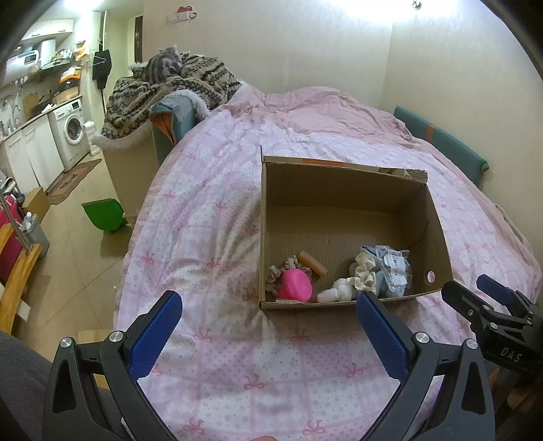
<question>Tell me the distance from the viewpoint to pixel 136,142. Tell me briefly.</question>
<answer>Around 59.2 cm.</answer>
<question>Does pixel 371,206 fall at a range of less than 20 cm from the camera?</question>
<answer>no</answer>
<question>Pixel 119,133 nearer to the lens than pixel 124,328?</question>
<answer>no</answer>
<question>If you stretched a string from pixel 119,133 straight to pixel 310,77, how long would it be? Tell me briefly.</question>
<answer>Around 149.6 cm.</answer>
<question>which one is more distant pixel 310,77 or pixel 236,328
Tell me briefly.</question>
<answer>My answer is pixel 310,77.</answer>
<question>How much is the distance from pixel 371,206 to pixel 136,142? Tell me briefly.</question>
<answer>They're about 75.6 cm apart.</answer>
<question>How far do you reckon pixel 182,338 is from pixel 124,328? Tell me briefly.</question>
<answer>Estimated: 10.7 cm.</answer>
